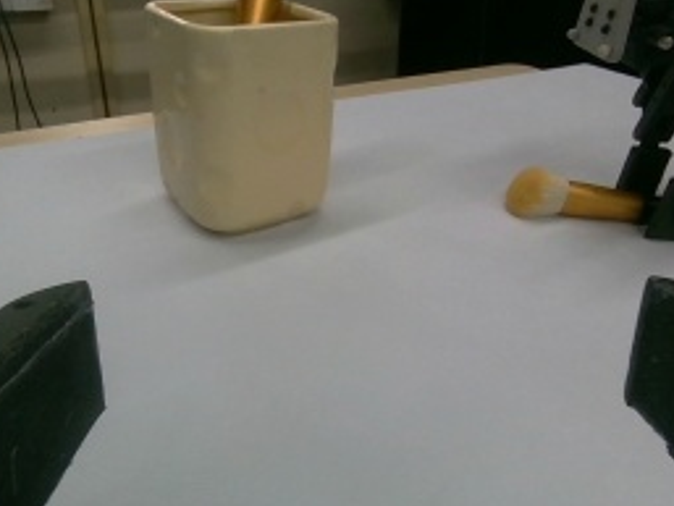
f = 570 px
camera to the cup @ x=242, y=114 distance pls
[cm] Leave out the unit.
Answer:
27.3
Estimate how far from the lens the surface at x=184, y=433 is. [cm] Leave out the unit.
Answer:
19.5
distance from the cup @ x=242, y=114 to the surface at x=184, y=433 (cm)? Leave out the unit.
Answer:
15.1
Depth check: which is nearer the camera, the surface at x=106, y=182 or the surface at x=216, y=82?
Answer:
surface at x=216, y=82
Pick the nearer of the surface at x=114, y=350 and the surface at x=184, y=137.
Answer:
surface at x=114, y=350
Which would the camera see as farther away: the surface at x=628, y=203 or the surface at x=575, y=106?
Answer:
surface at x=575, y=106
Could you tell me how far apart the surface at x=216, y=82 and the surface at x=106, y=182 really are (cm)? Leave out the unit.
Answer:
13.9
